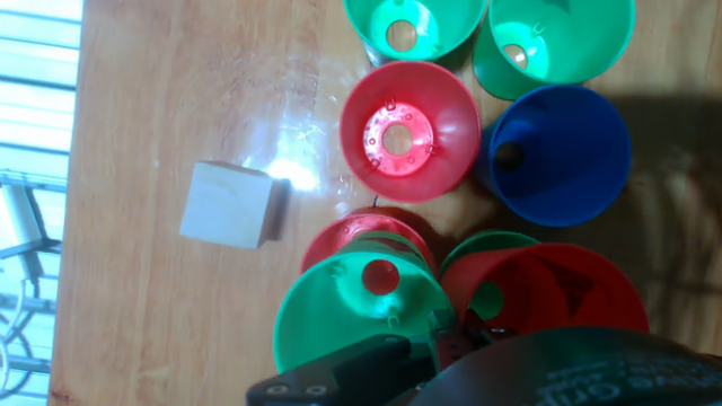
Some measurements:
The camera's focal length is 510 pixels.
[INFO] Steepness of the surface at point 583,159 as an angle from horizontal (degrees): 83
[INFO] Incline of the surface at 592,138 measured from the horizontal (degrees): 81
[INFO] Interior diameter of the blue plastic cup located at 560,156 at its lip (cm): 7.1
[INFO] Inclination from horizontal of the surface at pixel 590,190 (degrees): 83
